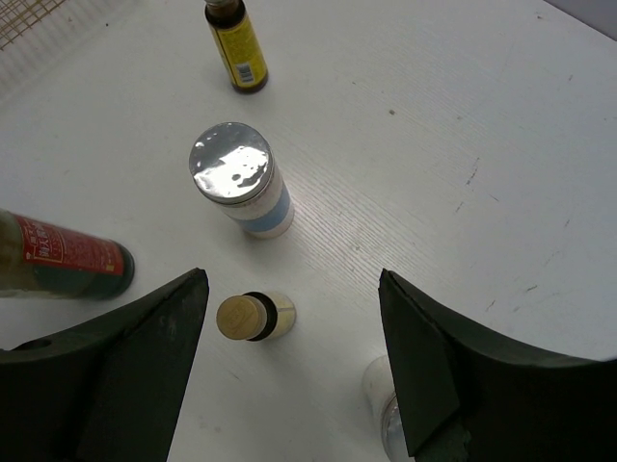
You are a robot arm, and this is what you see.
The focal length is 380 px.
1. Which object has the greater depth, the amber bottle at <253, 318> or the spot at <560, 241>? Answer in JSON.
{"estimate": "spot at <560, 241>"}
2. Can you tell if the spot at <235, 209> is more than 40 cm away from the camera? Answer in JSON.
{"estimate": false}
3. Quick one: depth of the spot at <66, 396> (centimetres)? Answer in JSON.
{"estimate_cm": 6.3}
